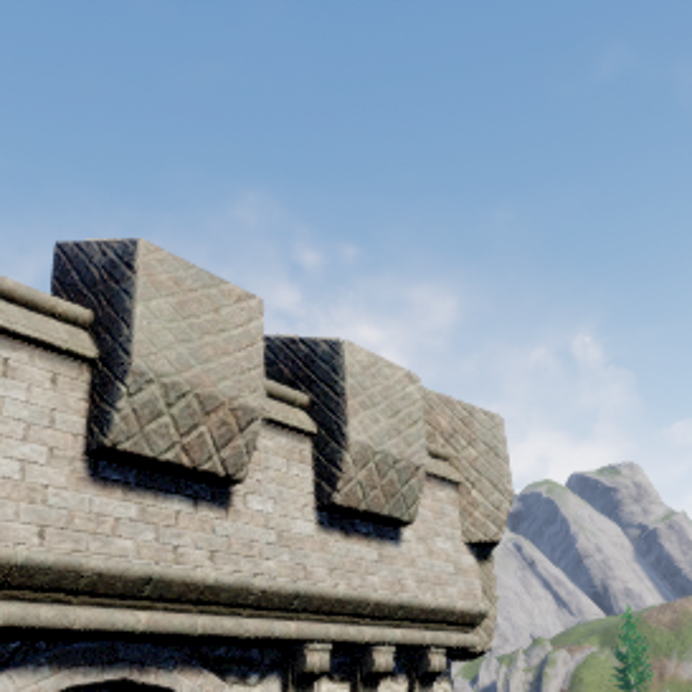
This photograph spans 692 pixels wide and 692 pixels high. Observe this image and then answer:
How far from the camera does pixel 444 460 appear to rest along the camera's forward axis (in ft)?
35.3

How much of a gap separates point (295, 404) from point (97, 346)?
7.68 feet

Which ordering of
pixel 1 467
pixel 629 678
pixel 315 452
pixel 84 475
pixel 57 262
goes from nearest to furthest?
pixel 1 467 < pixel 84 475 < pixel 57 262 < pixel 315 452 < pixel 629 678

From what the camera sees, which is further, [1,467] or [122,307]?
[122,307]

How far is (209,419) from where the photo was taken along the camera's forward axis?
7244mm

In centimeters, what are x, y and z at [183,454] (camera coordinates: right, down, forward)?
(-126, 95, 707)

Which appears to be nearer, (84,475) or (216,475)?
(84,475)

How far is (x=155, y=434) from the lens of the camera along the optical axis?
6.89 m

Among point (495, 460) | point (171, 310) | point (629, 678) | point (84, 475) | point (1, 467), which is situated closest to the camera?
point (1, 467)

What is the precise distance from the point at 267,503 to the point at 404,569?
6.93ft

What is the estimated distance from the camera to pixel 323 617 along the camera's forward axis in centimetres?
813

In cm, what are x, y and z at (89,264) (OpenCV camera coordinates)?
(-208, -63, 767)

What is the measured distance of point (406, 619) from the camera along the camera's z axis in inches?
355

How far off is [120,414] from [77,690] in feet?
7.55

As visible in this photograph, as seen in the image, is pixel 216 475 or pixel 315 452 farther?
pixel 315 452

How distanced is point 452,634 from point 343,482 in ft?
9.01

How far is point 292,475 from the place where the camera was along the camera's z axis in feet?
27.5

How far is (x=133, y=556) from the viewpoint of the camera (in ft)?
22.1

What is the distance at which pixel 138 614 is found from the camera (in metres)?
6.66

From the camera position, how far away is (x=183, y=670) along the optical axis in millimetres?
7137

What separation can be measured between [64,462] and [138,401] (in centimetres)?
68

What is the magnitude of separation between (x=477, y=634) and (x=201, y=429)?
16.2 feet

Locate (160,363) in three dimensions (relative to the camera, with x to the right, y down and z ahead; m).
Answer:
(-1.39, 0.19, 6.95)
